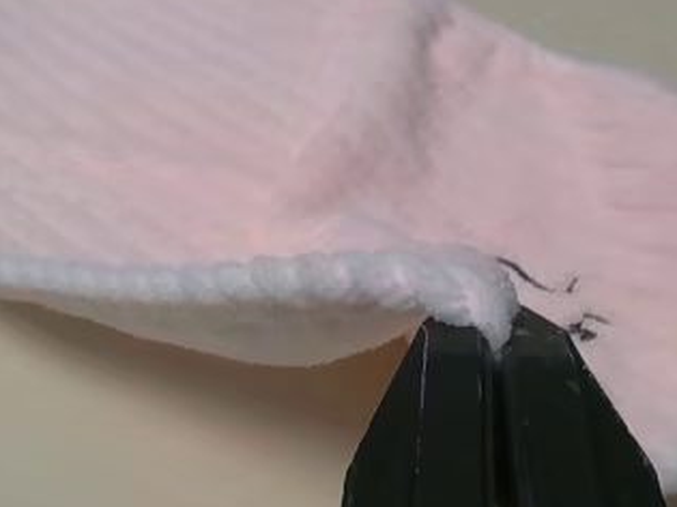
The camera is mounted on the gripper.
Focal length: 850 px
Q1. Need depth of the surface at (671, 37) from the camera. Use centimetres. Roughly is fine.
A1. The camera is 32 centimetres from the surface at (671, 37).

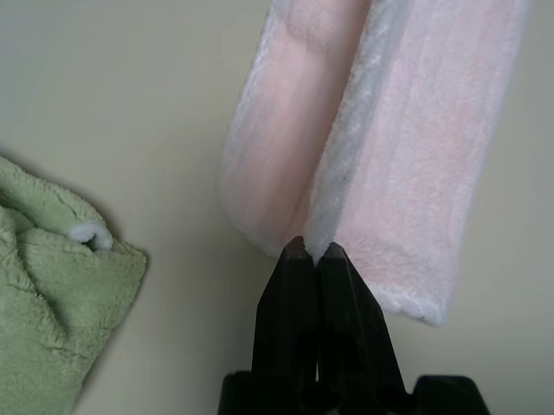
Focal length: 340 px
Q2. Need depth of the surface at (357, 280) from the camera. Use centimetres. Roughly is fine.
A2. The camera is 9 centimetres from the surface at (357, 280).

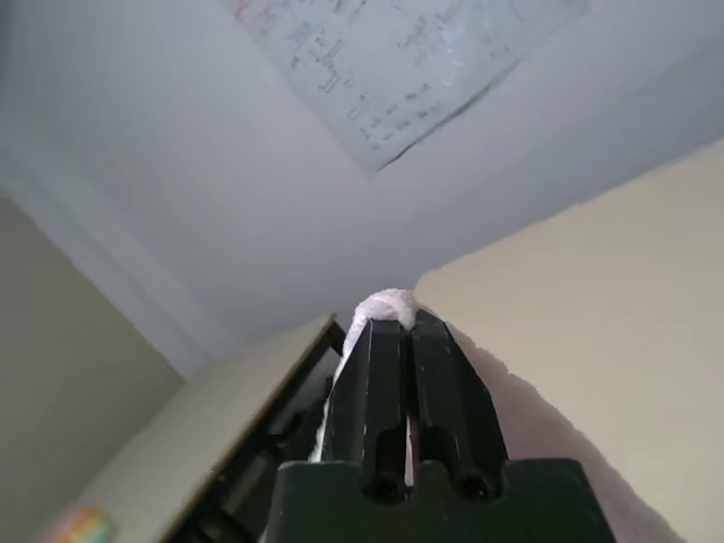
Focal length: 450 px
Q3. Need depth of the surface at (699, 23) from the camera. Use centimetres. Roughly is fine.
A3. The camera is 85 centimetres from the surface at (699, 23).

